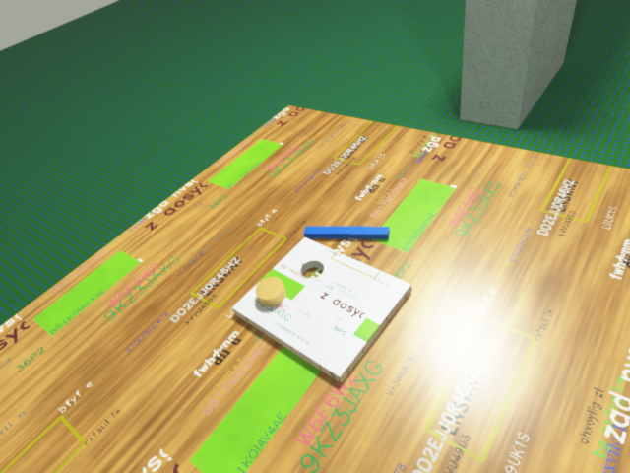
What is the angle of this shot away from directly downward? 48°
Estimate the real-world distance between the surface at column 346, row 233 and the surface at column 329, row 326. 4.4 inches
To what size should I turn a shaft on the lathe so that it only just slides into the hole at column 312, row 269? 0.9 inches
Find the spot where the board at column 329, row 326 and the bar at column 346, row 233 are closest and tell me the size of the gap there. 0.3 inches
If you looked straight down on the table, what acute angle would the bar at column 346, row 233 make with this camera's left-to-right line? 12°
